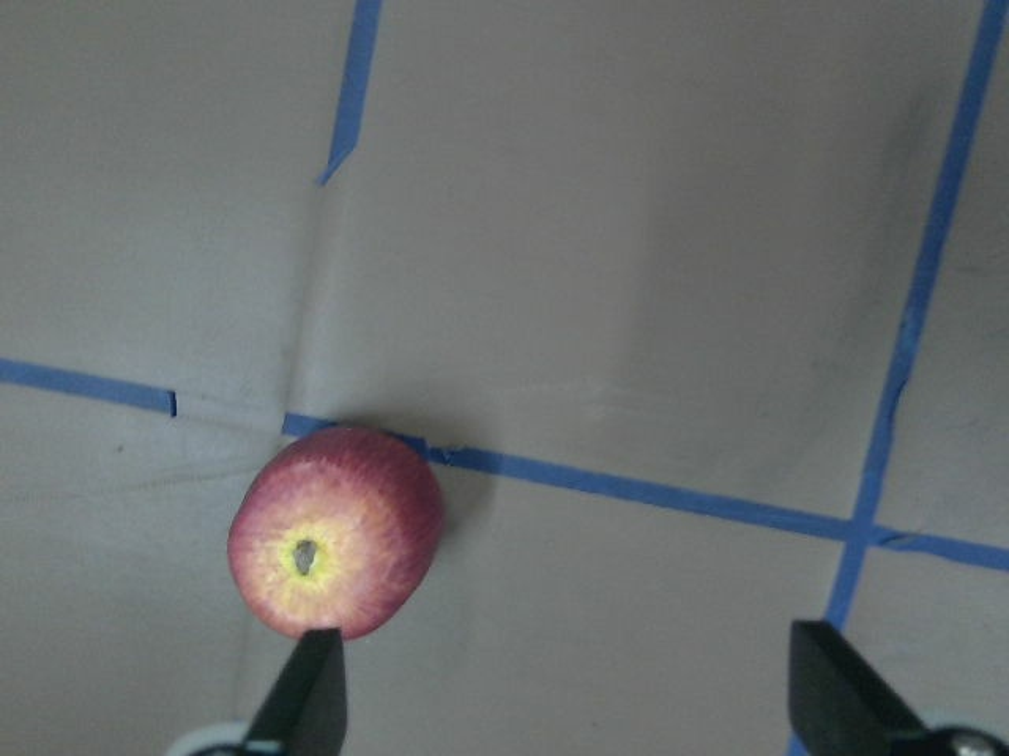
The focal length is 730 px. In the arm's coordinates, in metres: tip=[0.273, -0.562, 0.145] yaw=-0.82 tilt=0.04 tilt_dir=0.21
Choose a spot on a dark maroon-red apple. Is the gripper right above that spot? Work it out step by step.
Dark maroon-red apple: pixel (335, 534)
Where the gripper would land: (530, 485)
Gap right in the image ≈ -0.070 m
Gap up in the image ≈ -0.002 m
Image right, in the arm's axes = (cos(yaw), sin(yaw)) = (cos(-0.82), sin(-0.82)) = (0.682, -0.731)
Image up, in the arm's axes = (-sin(yaw), cos(yaw)) = (0.731, 0.682)
Move = gap right * image right + gap up * image up = -0.070 * (0.682, -0.731) + (-0.002) * (0.731, 0.682) = (-0.049, 0.050) m
Target = tip + move = (0.273, -0.562) + (-0.049, 0.050) = (0.224, -0.512) m
Distance to move = sqrt((-0.049)^2 + 0.050^2) = 0.070 m
Lined up (within 0.02 m)? 0.070 >= 0.02, so no
